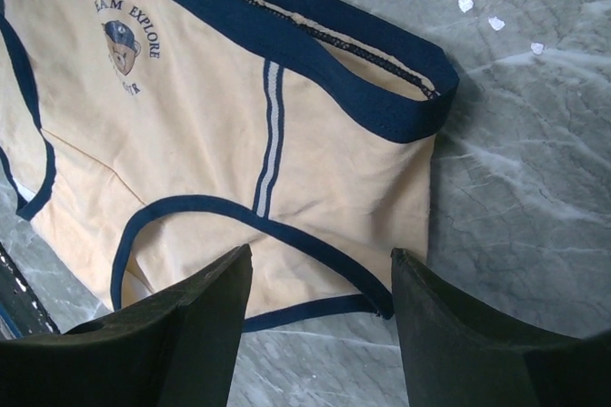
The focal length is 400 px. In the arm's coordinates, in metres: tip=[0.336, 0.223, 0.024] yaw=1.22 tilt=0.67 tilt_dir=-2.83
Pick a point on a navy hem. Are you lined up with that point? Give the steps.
Navy hem: at (400, 118)
Where the gripper would land if lowered straight down: (336, 241)
Gap right in the picture ≈ 0.028 m
Gap up in the picture ≈ 0.053 m
Picture right, in the arm's axes = (cos(yaw), sin(yaw)) = (cos(1.22), sin(1.22)) = (0.344, 0.939)
Picture up, in the arm's axes = (-sin(yaw), cos(yaw)) = (-0.939, 0.344)
Move = gap right × picture right + gap up × picture up = 0.028 × (0.344, 0.939) + 0.053 × (-0.939, 0.344) = (-0.040, 0.045) m
Target = tip + move = (0.336, 0.223) + (-0.040, 0.045) = (0.296, 0.268) m
Length of the move = √((-0.040)² + 0.045²) = 0.060 m
Lined up (within 0.02 m)? 0.060 ≥ 0.02, so no
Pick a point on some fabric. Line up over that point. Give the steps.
Fabric: at (215, 120)
Where the gripper would land if lowered straight down: (336, 241)
Gap right in the picture ≈ -0.055 m
Gap up in the picture ≈ 0.047 m
Picture right, in the arm's axes = (cos(yaw), sin(yaw)) = (cos(1.22), sin(1.22)) = (0.344, 0.939)
Picture up, in the arm's axes = (-sin(yaw), cos(yaw)) = (-0.939, 0.344)
Move = gap right × picture right + gap up × picture up = -0.055 × (0.344, 0.939) + 0.047 × (-0.939, 0.344) = (-0.063, -0.035) m
Target = tip + move = (0.336, 0.223) + (-0.063, -0.035) = (0.273, 0.188) m
Length of the move = √((-0.063)² + (-0.035)²) = 0.072 m
Lined up already (within 0.02 m)? 0.072 ≥ 0.02, so no
